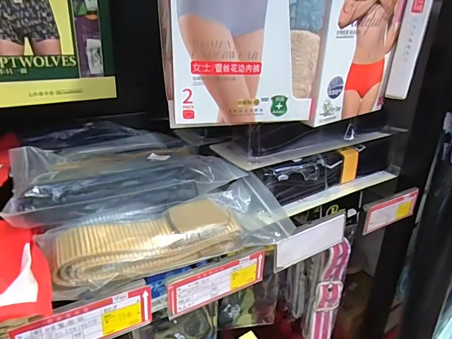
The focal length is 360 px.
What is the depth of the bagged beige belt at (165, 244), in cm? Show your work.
Opposite edges: (49, 267), (279, 204)
True size ≈ 22.5 cm
Size in the image = √((279 - 49)² + (267 - 204)²) = 238 px
Distance = focal length × true size / size in the image = 360 × 22.5 / 238 = 34.0 cm
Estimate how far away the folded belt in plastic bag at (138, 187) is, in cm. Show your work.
Opposite edges: (0, 214), (243, 170)
True size ≈ 24.4 cm
Size in the image = √((243 - 0)² + (214 - 170)²) = 247 px
Distance = focal length × true size / size in the image = 360 × 24.4 / 247 = 35.6 cm
